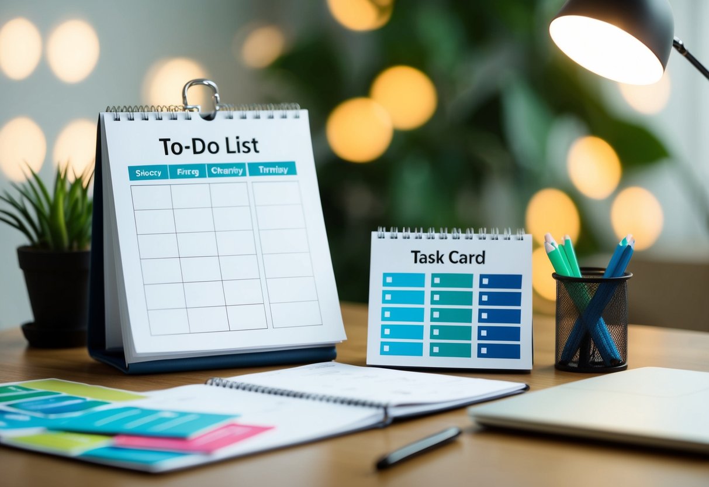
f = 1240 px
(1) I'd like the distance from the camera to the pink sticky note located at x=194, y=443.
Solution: 87.2 cm.
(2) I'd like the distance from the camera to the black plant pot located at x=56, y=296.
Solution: 128.1 cm.
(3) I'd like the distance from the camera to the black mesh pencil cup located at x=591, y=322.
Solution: 112.1 cm.
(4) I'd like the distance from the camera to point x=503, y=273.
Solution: 115.7 cm.
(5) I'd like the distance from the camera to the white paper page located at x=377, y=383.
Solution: 104.2 cm.
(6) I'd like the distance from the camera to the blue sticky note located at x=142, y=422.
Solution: 91.0 cm.
